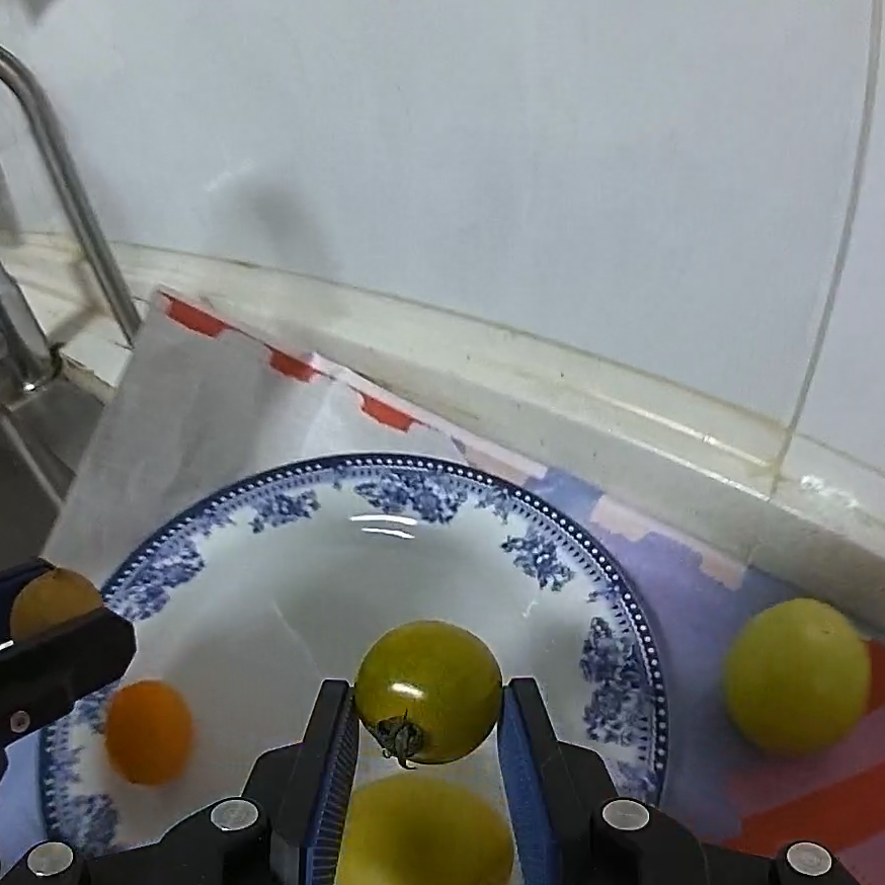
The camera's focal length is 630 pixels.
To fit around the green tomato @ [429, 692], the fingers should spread 2.7 cm.
